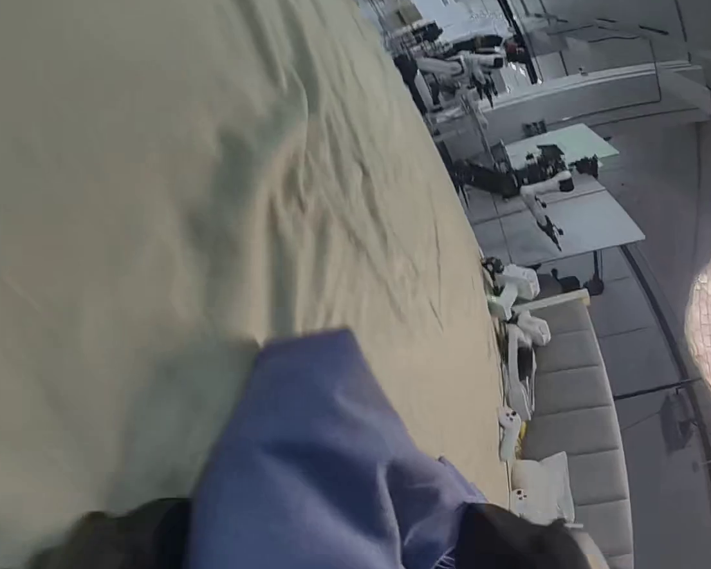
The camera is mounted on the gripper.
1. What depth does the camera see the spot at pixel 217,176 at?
5.7 inches
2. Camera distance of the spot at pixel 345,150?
11.4 inches
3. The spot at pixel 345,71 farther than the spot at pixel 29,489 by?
13.0 inches
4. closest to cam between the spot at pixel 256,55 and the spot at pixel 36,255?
the spot at pixel 36,255
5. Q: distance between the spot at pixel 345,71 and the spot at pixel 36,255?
15.6 inches
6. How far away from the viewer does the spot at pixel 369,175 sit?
12.9 inches
